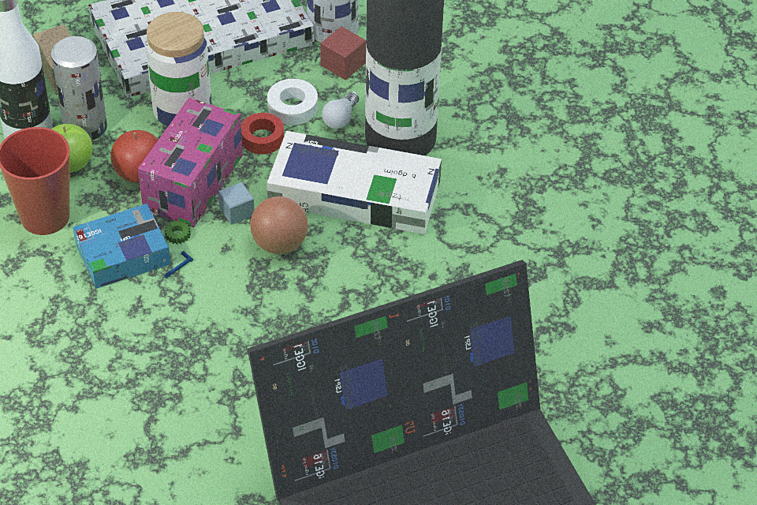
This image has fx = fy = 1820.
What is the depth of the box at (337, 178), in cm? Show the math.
Physical size ≈ 19.6 cm
Edge pixels: (273, 166), (436, 197)
Size in the image = √((436 − 273)² + (197 − 166)²) = 166 px
Distance = focal length × physical size / size in the image = 1820 × 19.6 / 166 = 214.9 cm
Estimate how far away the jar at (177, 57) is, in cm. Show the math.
Physical size ≈ 11.3 cm
Edge pixels: (172, 11), (183, 105)
Size in the image = √((183 − 172)² + (105 − 11)²) = 95 px
Distance = focal length × physical size / size in the image = 1820 × 11.3 / 95 = 216.5 cm
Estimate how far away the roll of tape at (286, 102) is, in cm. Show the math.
Physical size ≈ 6.1 cm
Edge pixels: (267, 102), (317, 102)
Size in the image = 317 − 267 = 50 px
Distance = focal length × physical size / size in the image = 1820 × 6.1 / 50 = 222.0 cm
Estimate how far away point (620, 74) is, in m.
2.322
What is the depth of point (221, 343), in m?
2.034
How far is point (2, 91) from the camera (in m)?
2.146
